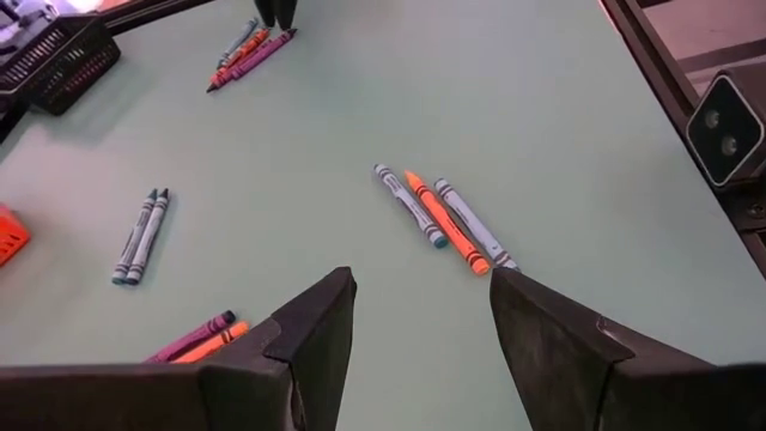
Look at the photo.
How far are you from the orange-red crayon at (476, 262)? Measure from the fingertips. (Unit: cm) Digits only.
12.0

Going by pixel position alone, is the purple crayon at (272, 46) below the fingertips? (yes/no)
no

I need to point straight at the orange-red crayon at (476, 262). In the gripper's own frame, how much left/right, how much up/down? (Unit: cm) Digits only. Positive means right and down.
4.1, 4.3

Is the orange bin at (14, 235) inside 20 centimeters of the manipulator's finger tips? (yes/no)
no

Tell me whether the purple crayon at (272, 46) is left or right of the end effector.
left

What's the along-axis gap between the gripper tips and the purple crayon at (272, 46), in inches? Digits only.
14.4

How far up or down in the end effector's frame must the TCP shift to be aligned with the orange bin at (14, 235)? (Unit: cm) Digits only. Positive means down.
8.1

